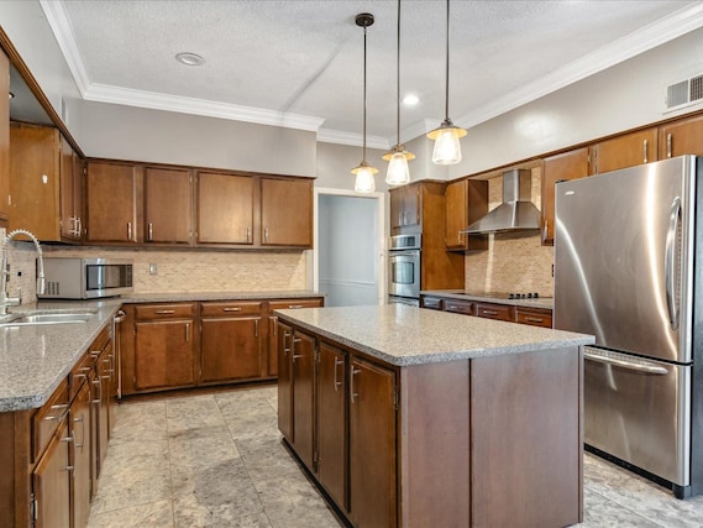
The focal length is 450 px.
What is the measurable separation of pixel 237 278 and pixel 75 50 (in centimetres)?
249

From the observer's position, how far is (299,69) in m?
3.66

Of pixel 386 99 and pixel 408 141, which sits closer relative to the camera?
pixel 386 99

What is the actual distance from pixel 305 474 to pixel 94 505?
42.8 inches

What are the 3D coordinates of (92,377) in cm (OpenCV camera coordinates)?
(-119, 52, 203)

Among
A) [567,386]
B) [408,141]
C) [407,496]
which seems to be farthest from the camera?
[408,141]

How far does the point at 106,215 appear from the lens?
404 cm

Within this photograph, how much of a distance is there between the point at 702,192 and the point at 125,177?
14.2ft

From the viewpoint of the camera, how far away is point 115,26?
117 inches

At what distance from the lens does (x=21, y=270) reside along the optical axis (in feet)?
10.8

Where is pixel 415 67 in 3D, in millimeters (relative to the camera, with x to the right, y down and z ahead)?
(520, -1594, 3622)

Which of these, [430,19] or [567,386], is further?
[430,19]

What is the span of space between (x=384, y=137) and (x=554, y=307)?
10.9 feet

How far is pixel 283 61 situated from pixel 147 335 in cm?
261

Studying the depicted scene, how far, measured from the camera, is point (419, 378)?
1.63m

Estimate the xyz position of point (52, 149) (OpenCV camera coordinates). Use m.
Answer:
(-2.02, -0.78, 2.98)

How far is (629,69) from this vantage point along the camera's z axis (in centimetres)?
328

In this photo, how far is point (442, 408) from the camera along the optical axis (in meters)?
1.68

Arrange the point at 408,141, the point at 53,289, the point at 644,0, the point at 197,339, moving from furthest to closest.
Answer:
the point at 408,141, the point at 197,339, the point at 53,289, the point at 644,0

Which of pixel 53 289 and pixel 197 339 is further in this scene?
pixel 197 339

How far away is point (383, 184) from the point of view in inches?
226

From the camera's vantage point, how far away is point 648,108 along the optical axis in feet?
10.3

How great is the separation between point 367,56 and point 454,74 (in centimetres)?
84
